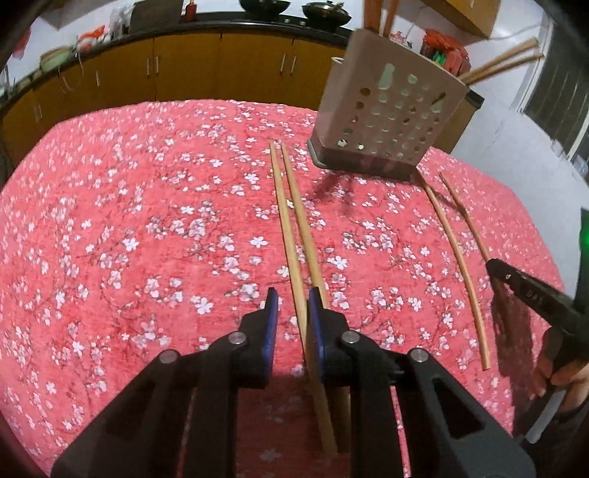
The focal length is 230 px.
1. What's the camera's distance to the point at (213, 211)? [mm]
156
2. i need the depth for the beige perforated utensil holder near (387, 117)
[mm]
173
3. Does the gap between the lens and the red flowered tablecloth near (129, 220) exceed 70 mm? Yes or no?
yes
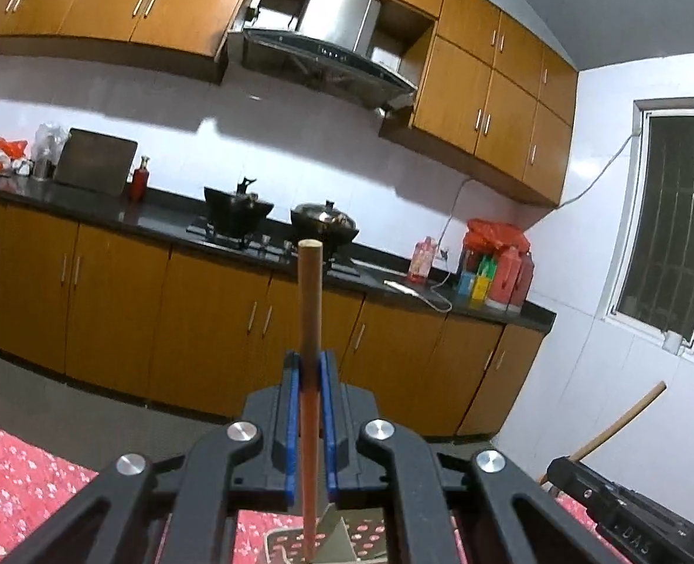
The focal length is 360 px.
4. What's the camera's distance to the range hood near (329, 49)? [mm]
1237
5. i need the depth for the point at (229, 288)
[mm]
1246
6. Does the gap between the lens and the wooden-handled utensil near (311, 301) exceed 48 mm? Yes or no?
yes
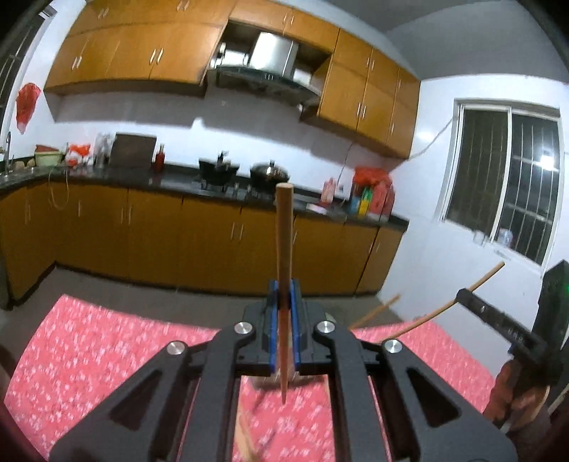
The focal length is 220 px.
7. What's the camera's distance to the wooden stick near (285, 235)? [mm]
88
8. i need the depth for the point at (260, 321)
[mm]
84
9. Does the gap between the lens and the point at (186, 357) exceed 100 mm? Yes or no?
no
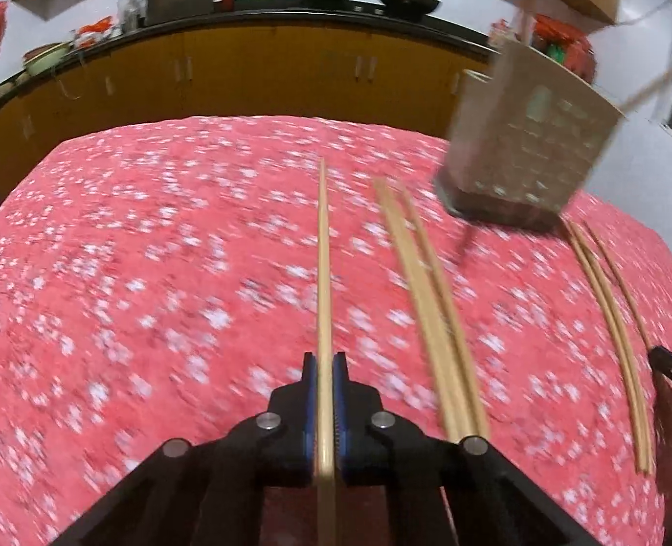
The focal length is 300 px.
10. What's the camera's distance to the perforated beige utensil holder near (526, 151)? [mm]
170
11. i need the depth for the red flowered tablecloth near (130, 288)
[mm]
138
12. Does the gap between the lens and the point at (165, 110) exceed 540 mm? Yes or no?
yes
